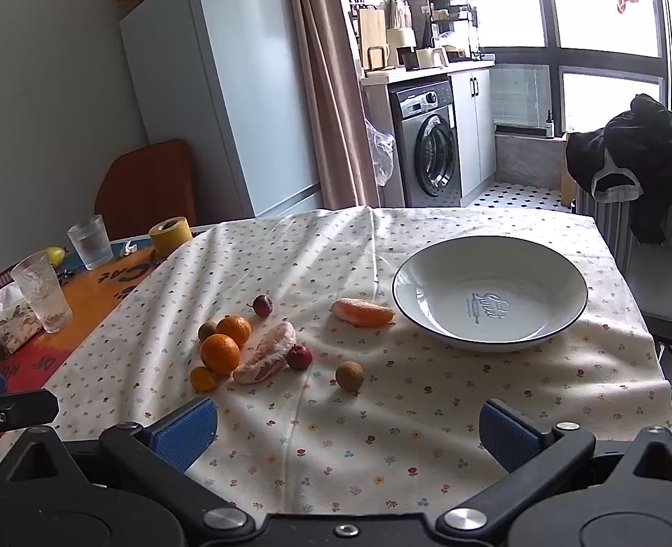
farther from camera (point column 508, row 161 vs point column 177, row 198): Point column 508, row 161.
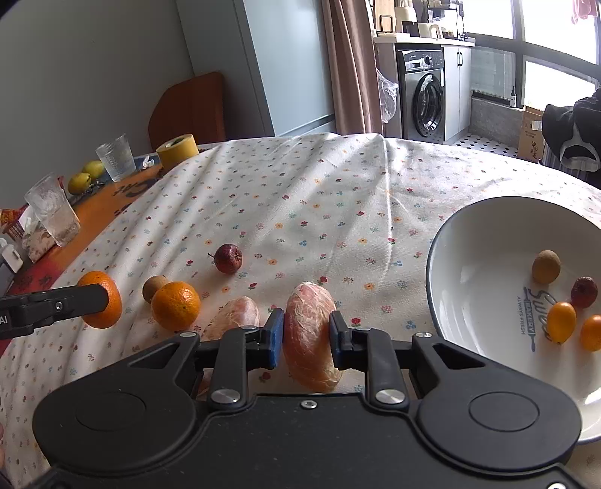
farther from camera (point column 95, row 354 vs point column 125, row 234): Point column 125, row 234.
